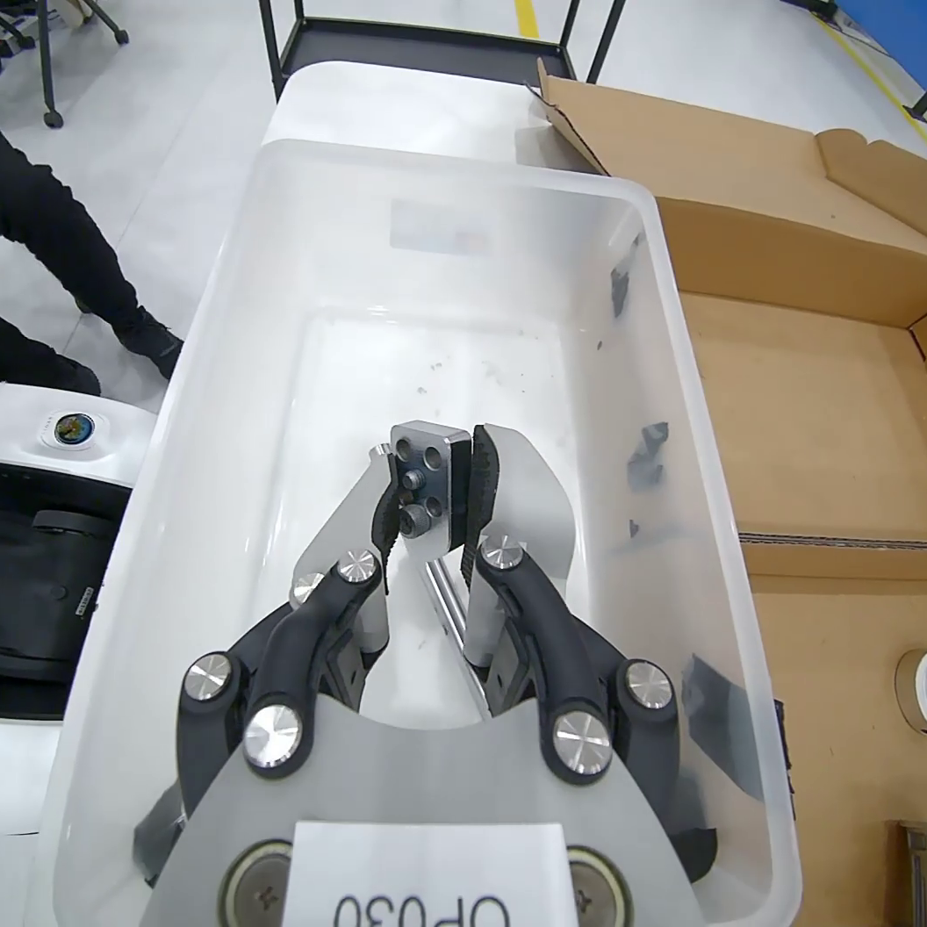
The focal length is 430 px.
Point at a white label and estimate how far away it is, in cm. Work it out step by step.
Pixel: (429, 870)
Edge pixels: (289, 874), (570, 874)
Apparent size = 570 − 289 = 281 px
Real size ≈ 3.2 cm
Distance = focal length × real size ÷ apparent size = 430 × 3.2 ÷ 281 = 4.9 cm
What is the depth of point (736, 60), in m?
1.99
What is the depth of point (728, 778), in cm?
12.9
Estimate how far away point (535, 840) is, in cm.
5.0
